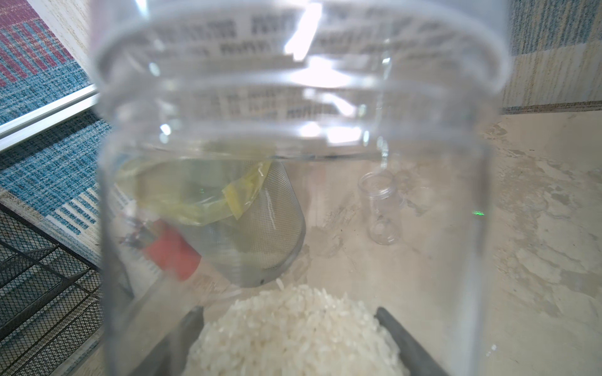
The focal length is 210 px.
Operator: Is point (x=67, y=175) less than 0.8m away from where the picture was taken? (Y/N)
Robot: Y
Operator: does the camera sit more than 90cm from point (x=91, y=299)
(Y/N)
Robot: N
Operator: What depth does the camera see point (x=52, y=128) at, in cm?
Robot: 37.3cm
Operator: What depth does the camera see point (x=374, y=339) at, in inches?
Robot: 3.0in
